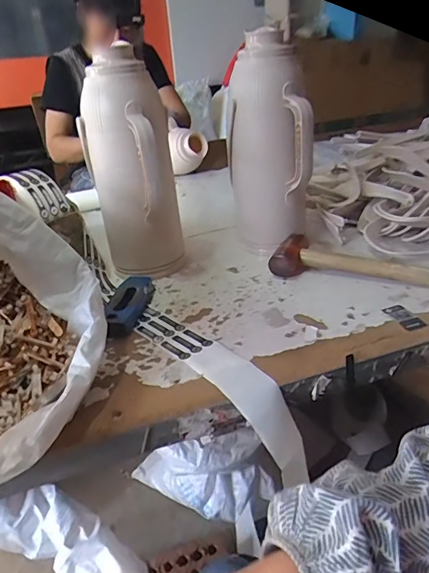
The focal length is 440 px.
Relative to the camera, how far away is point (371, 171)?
3.178ft

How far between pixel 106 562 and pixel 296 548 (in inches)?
11.21

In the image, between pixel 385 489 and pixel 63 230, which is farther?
pixel 63 230

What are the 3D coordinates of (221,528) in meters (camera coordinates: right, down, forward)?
(0.016, 0.590, 1.068)

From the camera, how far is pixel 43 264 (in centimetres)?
53.9

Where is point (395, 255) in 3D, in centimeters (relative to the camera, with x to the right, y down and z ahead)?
(31.5, -5.4, 76.6)

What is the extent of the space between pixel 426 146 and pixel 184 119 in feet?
3.073

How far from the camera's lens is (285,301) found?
66.4cm

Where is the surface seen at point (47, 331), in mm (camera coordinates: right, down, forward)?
(-217, 59, 571)

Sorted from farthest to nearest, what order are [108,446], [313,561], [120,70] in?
1. [120,70]
2. [108,446]
3. [313,561]

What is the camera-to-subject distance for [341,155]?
1.182 meters

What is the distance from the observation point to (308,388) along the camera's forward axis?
0.537 metres

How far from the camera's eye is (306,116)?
669 mm

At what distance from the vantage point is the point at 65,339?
559mm

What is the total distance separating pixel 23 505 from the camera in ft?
1.607

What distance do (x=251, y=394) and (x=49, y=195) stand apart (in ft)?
1.614

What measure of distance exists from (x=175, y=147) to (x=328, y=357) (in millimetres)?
967

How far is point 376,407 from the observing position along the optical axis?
1.347m

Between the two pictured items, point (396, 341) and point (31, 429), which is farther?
point (396, 341)

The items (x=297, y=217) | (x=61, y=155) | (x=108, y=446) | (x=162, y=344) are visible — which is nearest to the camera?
(x=108, y=446)

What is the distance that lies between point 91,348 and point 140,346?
10.5 cm

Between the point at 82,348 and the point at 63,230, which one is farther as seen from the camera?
the point at 63,230

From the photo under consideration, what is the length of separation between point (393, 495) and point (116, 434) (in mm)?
290
